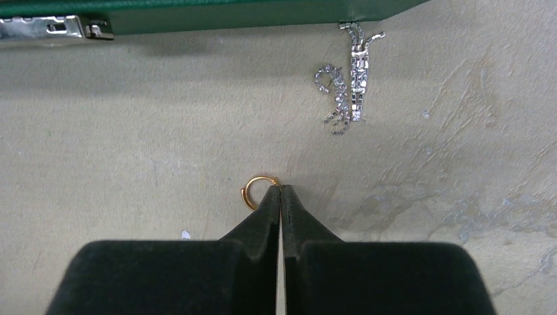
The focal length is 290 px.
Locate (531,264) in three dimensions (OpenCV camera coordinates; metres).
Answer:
(0.147, 0.060, 0.167)

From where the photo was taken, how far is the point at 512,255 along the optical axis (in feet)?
0.54

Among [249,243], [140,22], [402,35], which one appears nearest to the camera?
[249,243]

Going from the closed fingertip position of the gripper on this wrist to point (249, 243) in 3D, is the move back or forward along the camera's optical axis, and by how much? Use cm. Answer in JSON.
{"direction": "back", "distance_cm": 7.4}

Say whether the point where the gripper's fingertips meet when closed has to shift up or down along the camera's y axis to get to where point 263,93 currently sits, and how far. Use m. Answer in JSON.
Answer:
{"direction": "up", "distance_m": 0.048}

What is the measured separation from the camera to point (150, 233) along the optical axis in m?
0.16

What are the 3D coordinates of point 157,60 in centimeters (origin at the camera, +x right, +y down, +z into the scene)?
(-5.9, -4.7, 13.3)

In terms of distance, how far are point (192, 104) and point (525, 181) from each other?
0.583 feet

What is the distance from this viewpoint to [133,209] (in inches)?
6.25

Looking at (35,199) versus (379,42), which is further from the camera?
(35,199)

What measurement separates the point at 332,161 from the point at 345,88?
0.04 m

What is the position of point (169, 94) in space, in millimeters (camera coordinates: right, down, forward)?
(-55, -33, 138)

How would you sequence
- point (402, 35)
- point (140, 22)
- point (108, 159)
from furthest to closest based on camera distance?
point (108, 159) → point (402, 35) → point (140, 22)

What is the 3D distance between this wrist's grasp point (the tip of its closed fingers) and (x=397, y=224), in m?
0.07

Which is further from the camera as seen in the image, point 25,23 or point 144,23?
point 144,23

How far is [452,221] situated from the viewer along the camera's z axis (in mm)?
159

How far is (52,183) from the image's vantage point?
0.506 ft

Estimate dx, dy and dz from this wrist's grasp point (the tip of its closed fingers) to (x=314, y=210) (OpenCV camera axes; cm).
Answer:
(1.9, 1.2, 0.8)

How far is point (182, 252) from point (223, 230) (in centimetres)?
13.4

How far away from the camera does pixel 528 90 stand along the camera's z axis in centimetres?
13.5

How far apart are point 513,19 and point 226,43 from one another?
12.8 centimetres

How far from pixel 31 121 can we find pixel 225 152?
99mm

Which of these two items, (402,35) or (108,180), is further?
(108,180)

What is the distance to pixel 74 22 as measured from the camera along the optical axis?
7.6 cm

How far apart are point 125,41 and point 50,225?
0.12 metres

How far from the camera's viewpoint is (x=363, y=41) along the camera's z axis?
0.13 meters

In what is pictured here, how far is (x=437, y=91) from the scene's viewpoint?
13.5 cm
